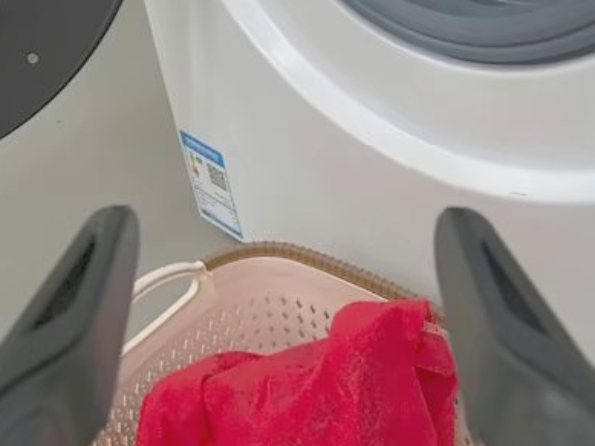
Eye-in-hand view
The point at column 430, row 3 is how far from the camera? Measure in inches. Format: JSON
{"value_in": 17.3}
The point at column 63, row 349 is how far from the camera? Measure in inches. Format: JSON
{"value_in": 3.1}
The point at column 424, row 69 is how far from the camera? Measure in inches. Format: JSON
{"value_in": 18.1}
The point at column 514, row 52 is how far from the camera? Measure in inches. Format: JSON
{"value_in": 15.9}
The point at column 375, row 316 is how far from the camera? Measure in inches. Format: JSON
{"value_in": 17.8}
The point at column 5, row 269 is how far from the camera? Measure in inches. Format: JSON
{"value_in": 31.1}
